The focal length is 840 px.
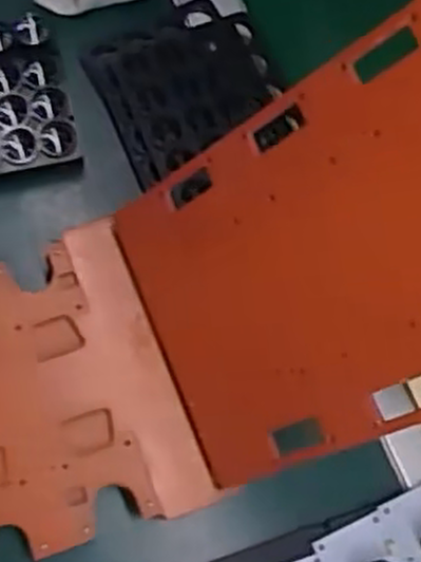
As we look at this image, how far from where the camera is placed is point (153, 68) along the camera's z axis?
1.790 feet

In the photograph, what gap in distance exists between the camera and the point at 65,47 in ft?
1.796

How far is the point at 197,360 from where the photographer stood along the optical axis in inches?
17.46

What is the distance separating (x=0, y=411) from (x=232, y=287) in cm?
14.3

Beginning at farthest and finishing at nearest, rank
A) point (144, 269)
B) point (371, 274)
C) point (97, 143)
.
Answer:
point (97, 143)
point (144, 269)
point (371, 274)

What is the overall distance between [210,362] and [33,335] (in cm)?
10.2

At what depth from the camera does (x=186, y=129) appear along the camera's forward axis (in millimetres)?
540

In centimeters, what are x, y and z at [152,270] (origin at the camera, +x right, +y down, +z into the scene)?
(-3.2, -0.6, 45.3)

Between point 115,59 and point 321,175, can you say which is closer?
point 321,175

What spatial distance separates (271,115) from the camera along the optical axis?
40.6 centimetres

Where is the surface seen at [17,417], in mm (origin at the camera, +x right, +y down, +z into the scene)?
(-105, 74, 449)

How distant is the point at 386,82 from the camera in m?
0.373

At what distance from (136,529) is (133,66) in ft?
0.954

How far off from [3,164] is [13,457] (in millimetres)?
176

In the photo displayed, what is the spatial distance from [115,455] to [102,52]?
0.867 feet

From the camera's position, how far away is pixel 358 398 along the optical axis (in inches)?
15.60

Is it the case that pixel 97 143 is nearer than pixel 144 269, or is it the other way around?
pixel 144 269

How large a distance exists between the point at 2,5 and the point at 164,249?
8.58 inches

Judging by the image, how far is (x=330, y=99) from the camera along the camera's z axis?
1.276ft

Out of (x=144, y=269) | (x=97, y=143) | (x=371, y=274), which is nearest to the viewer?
(x=371, y=274)

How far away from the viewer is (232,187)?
0.423 meters

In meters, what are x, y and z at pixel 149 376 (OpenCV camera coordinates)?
(-0.035, 0.054, 0.476)
